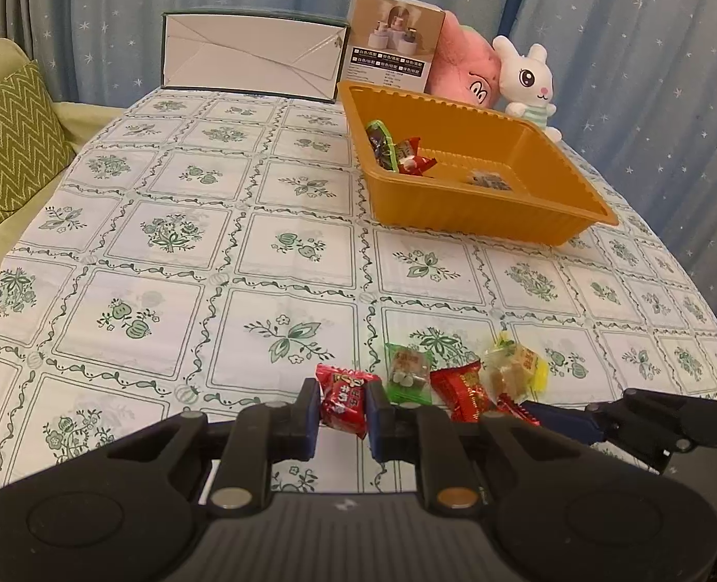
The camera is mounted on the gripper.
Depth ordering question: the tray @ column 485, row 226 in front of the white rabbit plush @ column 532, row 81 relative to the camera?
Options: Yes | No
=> Yes
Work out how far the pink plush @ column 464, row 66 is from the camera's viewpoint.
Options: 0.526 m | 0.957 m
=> 0.526 m
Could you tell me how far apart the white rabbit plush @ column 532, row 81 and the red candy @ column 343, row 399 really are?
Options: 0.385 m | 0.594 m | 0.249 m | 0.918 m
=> 0.594 m
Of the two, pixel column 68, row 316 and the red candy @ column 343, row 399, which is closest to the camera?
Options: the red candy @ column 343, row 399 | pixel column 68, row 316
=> the red candy @ column 343, row 399
